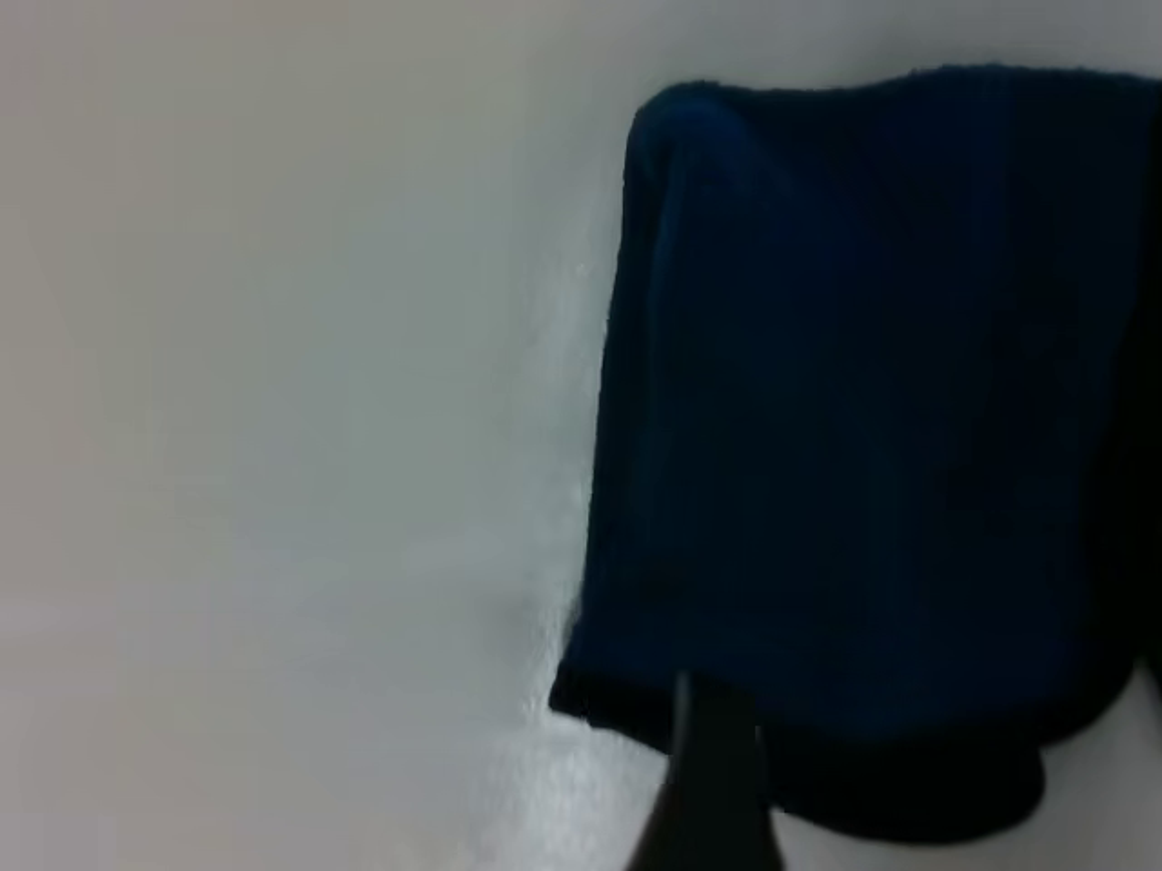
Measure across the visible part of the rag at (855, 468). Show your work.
Actual size ≈ 13.7 cm
Edges: (855, 89), (855, 835)
Apparent size = 835 - 89 = 746 px
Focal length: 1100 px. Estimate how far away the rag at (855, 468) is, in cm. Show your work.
Distance from the camera = focal length · actual size / apparent size = 1100 · 13.7 / 746 = 20.2 cm
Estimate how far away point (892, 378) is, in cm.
19.9
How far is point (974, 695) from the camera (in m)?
0.201
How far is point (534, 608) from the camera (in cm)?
22.9
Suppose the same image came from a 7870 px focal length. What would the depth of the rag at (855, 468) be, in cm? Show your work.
Distance from the camera = focal length · actual size / apparent size = 7870 · 13.7 / 746 = 144.5 cm
